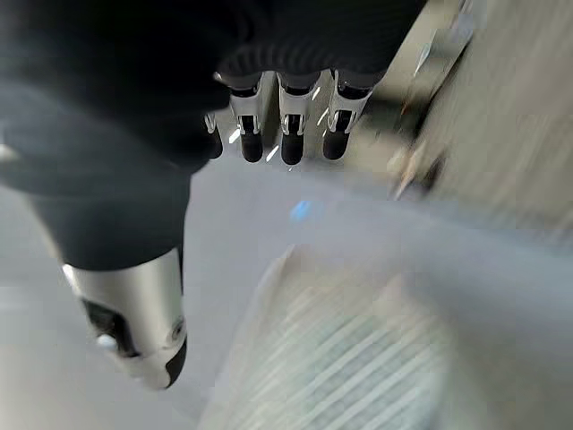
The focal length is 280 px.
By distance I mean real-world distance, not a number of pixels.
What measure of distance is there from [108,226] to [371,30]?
8.6cm

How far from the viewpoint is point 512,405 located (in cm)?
19.8

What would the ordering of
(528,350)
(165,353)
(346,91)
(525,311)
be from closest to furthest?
(165,353), (346,91), (528,350), (525,311)

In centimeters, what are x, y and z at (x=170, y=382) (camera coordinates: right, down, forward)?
(-3.7, 5.6, 10.3)

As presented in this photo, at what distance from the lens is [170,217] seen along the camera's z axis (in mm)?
77

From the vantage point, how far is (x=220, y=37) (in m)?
0.055

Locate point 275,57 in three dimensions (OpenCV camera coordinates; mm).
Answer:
(1, -48, 79)

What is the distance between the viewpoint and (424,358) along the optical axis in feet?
0.858

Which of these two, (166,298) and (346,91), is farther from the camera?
(346,91)

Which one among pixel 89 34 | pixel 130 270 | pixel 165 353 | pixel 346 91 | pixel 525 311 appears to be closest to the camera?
pixel 89 34

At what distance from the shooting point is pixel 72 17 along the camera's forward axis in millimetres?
46

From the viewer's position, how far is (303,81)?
10.5cm

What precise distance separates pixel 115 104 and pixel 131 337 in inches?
2.48

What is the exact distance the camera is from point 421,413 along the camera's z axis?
9.45 inches

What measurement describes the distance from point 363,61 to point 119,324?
0.352 feet

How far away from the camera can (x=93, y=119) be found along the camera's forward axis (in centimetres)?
5.2

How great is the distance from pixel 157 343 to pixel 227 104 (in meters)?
0.073

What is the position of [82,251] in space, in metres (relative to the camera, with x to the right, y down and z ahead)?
(-0.043, 0.005, 0.064)

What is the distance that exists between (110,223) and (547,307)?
0.370m

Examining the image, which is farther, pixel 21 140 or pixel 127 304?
pixel 127 304

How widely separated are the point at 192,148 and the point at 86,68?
0.024m

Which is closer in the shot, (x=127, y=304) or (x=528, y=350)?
(x=127, y=304)

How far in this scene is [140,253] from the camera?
7.0 cm
